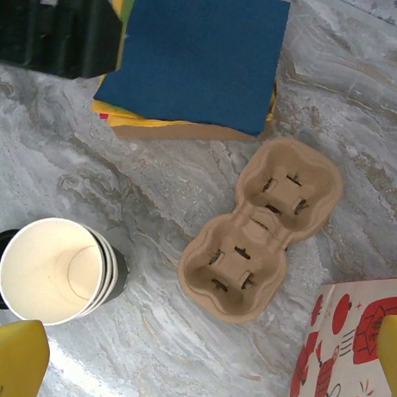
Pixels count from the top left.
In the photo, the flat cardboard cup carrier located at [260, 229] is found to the right of the gripper.
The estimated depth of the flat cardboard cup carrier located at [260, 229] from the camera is 363 millimetres.
